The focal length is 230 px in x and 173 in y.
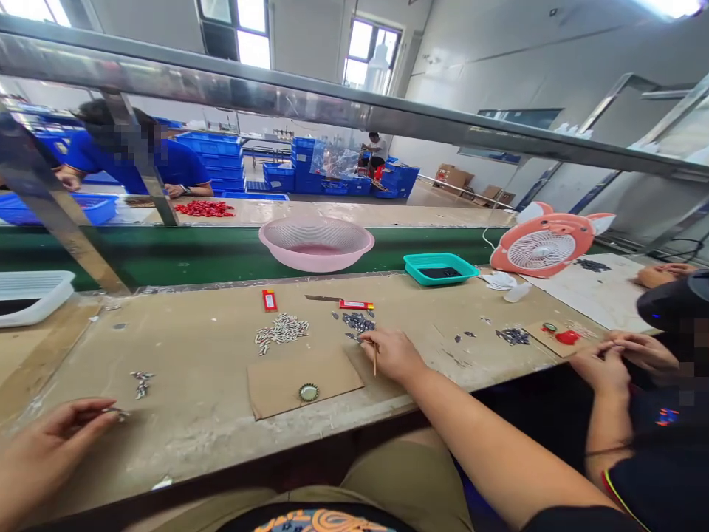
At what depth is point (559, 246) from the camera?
0.775 m

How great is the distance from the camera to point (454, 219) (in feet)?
4.497

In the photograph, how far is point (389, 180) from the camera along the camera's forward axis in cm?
401.8

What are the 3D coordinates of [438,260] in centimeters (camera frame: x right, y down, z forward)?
(26.7, -2.3, 75.2)

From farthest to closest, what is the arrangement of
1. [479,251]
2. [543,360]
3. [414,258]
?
[479,251]
[414,258]
[543,360]

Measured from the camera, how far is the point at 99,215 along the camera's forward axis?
0.759 m

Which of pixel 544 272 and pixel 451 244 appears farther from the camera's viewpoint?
pixel 451 244

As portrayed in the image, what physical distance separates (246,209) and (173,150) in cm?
48.1

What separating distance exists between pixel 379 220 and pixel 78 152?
1.199 metres

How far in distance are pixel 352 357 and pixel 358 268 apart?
370 mm

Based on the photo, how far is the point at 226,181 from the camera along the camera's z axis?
1.840 metres

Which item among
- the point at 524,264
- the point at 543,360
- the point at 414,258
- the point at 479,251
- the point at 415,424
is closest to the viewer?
the point at 415,424

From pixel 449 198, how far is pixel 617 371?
5558mm

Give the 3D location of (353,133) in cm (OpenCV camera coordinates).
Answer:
(-2.0, -303.9, 409.7)

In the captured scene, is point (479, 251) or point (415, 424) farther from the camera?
point (479, 251)

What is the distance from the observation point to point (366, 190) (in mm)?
3609

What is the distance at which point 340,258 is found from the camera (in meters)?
0.665

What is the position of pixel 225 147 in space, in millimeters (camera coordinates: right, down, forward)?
(-956, -1158, 1716)

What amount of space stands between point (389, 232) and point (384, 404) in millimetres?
859

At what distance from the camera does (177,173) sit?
1092 mm

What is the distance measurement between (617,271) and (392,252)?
986 millimetres

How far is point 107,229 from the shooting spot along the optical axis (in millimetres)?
757
